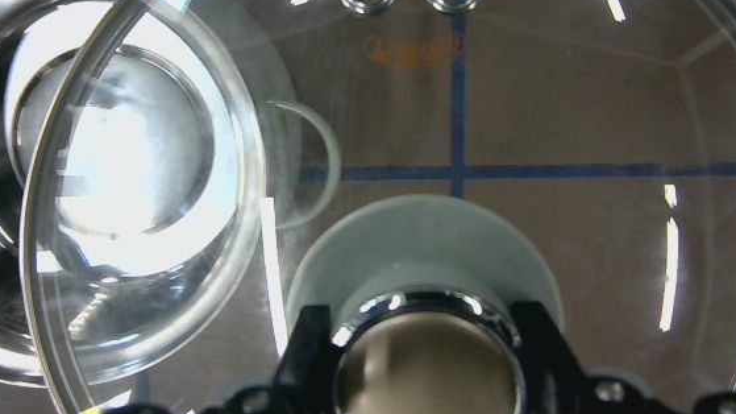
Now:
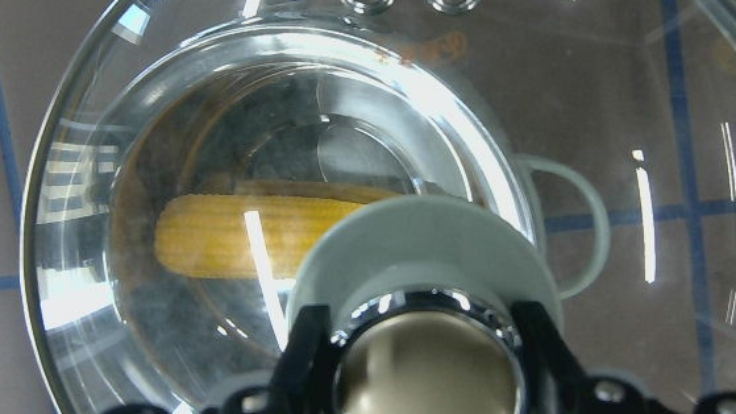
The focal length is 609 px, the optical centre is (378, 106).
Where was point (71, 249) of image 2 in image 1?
out of view
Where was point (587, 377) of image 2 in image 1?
on the gripper
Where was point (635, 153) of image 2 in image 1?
hidden
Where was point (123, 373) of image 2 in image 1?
out of view
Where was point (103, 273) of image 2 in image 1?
out of view
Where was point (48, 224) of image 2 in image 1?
out of view
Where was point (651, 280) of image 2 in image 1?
hidden
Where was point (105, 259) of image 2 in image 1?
out of view
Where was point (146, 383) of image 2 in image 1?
out of view
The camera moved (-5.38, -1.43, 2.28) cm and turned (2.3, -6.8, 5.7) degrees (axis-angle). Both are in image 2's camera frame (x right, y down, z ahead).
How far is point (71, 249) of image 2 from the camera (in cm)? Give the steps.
Same point in image 1: out of view, so can't triangulate
Depth by eye ≈ 22.1 cm
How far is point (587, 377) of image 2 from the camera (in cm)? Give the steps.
Same point in image 1: it moves with the camera, so can't triangulate
Depth by eye ≈ 11.6 cm
